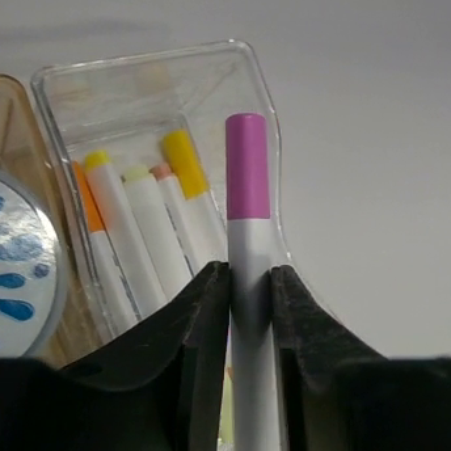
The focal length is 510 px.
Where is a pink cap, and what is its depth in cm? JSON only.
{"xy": [247, 147], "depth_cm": 14.9}
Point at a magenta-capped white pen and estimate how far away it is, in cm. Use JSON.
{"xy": [258, 446], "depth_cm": 13.6}
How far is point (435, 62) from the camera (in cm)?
34.2
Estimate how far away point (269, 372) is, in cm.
13.7
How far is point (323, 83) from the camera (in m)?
0.290
